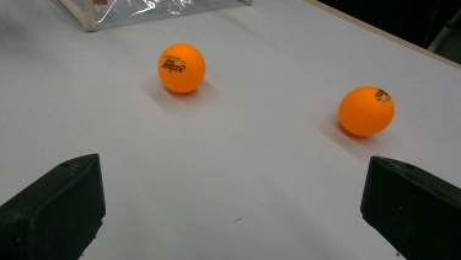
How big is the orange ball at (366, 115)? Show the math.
True size ≈ 3.9 cm
Edges: (366, 86), (366, 136)
Size in the image = 136 − 86 = 50 px
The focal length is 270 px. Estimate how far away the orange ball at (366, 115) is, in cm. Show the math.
Depth = focal length × true size ÷ size in the image = 270 × 3.9 ÷ 50 = 21.1 cm
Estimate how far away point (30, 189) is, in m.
0.064
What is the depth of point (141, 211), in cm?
15.6
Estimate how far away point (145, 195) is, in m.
0.164
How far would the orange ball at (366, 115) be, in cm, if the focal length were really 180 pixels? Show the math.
Depth = focal length × true size ÷ size in the image = 180 × 3.9 ÷ 50 = 14.0 cm
